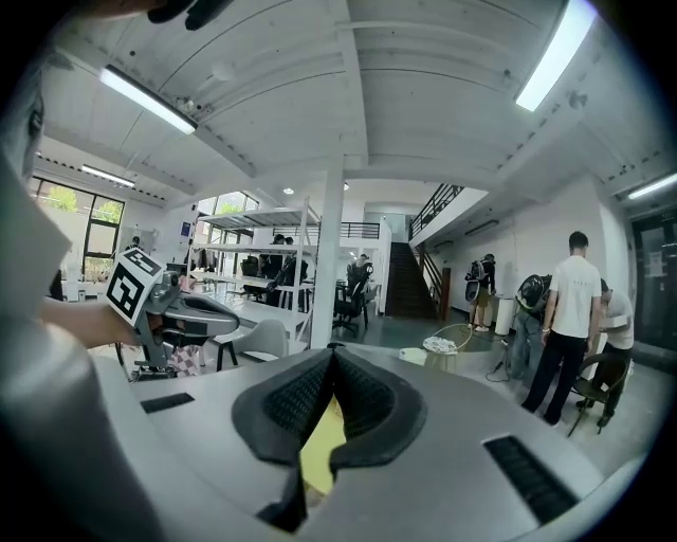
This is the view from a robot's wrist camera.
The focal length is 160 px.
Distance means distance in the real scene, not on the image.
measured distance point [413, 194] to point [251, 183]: 7.26 m.
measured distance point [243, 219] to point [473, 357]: 3.83 m.
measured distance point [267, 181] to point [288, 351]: 2.66 m.
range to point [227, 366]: 1.50 m.
